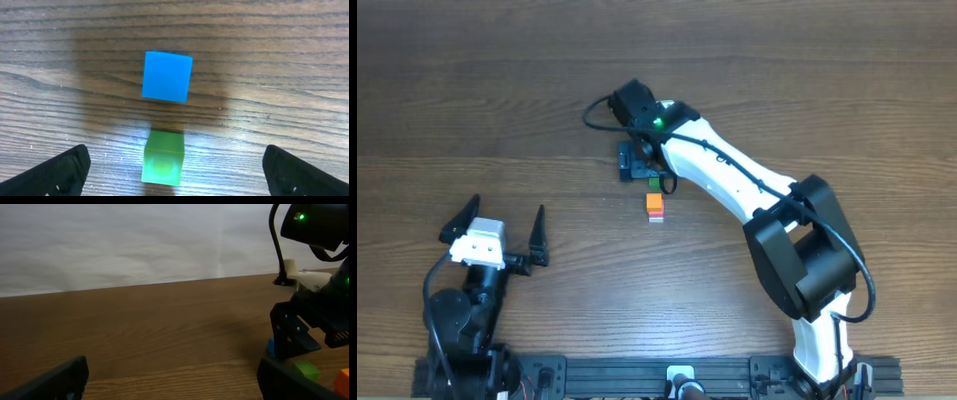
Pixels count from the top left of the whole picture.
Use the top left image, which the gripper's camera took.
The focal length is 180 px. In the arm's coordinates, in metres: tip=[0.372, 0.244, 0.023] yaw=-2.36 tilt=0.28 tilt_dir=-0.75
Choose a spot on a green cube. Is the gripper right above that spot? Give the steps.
Green cube: pixel (163, 158)
Spot straight below the gripper: (175, 134)
Offset right in the picture ≈ -0.008 m
Offset up in the picture ≈ -0.009 m
Picture right, in the arm's axes = (cos(yaw), sin(yaw)) = (cos(-2.36), sin(-2.36)) = (-0.710, -0.704)
Picture up, in the arm's axes = (-sin(yaw), cos(yaw)) = (0.704, -0.710)
Move = offset right × picture right + offset up × picture up = -0.008 × (-0.710, -0.704) + (-0.009) × (0.704, -0.710) = (-0.001, 0.012) m
Target = tip + move = (0.372, 0.244) + (-0.001, 0.012) = (0.371, 0.256) m
Length of the move = √((-0.001)² + 0.012²) = 0.012 m
Lined up (within 0.02 m)? 0.012 < 0.02, so yes
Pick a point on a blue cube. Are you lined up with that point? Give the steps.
Blue cube: pixel (167, 76)
Spot straight below the gripper: (175, 134)
Offset right in the picture ≈ -0.005 m
Offset up in the picture ≈ 0.043 m
Picture right, in the arm's axes = (cos(yaw), sin(yaw)) = (cos(-2.36), sin(-2.36)) = (-0.710, -0.704)
Picture up, in the arm's axes = (-sin(yaw), cos(yaw)) = (0.704, -0.710)
Move = offset right × picture right + offset up × picture up = -0.005 × (-0.710, -0.704) + 0.043 × (0.704, -0.710) = (0.034, -0.027) m
Target = tip + move = (0.372, 0.244) + (0.034, -0.027) = (0.406, 0.217) m
Length of the move = √(0.034² + (-0.027)²) = 0.043 m
Lined up (within 0.02 m)? 0.043 ≥ 0.02, so no
